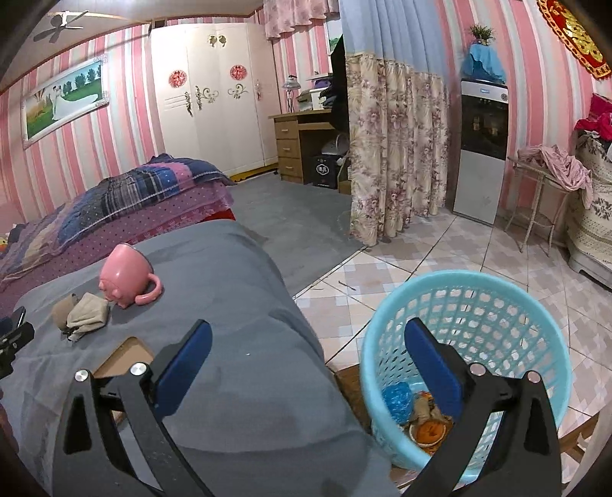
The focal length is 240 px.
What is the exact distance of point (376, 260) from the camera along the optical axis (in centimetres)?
114.1

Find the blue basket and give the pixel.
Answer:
[535, 306]

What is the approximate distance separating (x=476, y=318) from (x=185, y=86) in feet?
9.522

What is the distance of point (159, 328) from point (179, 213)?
1.046m

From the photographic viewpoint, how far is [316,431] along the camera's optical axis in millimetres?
140

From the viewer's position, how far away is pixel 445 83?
1042 millimetres

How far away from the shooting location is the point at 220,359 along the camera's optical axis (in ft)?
0.655

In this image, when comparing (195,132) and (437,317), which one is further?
(195,132)

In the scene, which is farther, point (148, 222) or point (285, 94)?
point (285, 94)

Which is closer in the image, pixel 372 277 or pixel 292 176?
pixel 372 277

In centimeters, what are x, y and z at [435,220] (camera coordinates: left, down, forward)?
(-88.6, -20.8, 144.3)

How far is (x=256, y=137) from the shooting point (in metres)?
2.680

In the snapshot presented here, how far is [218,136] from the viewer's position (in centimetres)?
235.6

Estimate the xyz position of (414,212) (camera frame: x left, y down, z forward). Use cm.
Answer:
(-66.9, -23.7, 133.9)

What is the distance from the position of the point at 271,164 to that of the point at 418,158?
7.264 feet

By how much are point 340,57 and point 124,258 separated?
5.377 feet

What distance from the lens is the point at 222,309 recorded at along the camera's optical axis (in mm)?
257

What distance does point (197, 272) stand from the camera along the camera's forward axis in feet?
1.061
